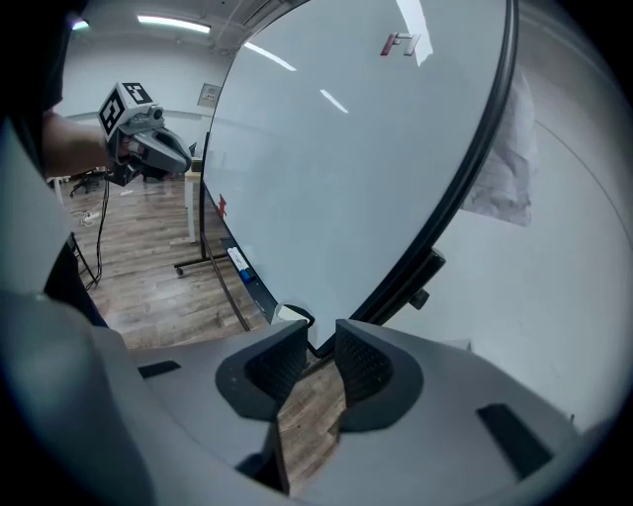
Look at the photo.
Q1. Of the two, pixel (x=253, y=315) and pixel (x=276, y=127), which is closest to the camera? Tell me briefly.
A1. Pixel (x=276, y=127), it seems.

Q2. Please tell me the depth of pixel (x=298, y=190) as seen from the camera. Tell me briefly.
A2. Roughly 10.2 in from the viewpoint.

Q3. Need depth of pixel (x=253, y=156) from the camera. Tell me briefly.
A3. Approximately 13.5 in.

Q4. Is pixel (x=338, y=183) farther from the camera than pixel (x=268, y=234), or is it the other way around? Tell me briefly.
A4. Pixel (x=268, y=234) is farther.

Q5. What's the distance from my viewpoint to pixel (x=372, y=345)? Tell me briefly.
A5. I'd estimate 2.9 in.

Q6. Pixel (x=253, y=156) from pixel (x=298, y=190), distance? Tell me briefly.
A6. Estimated: 8.4 in.

